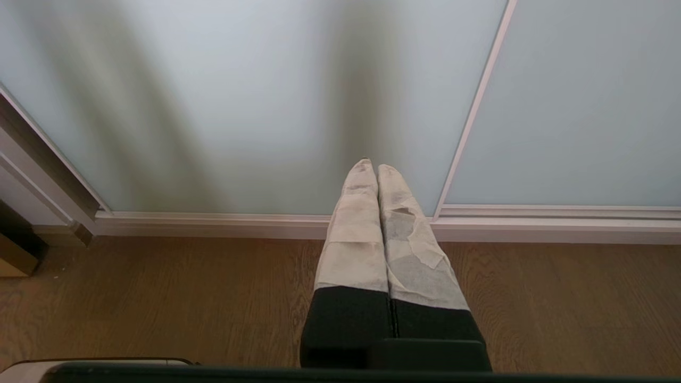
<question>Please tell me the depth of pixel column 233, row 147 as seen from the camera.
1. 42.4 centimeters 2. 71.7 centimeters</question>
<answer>2</answer>
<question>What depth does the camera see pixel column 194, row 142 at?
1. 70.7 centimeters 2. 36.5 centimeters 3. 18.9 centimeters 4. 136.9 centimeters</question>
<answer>1</answer>
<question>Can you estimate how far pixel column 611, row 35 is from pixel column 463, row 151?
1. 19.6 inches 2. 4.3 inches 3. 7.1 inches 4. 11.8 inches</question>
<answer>4</answer>
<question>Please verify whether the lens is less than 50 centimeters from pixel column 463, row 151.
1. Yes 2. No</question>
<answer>2</answer>
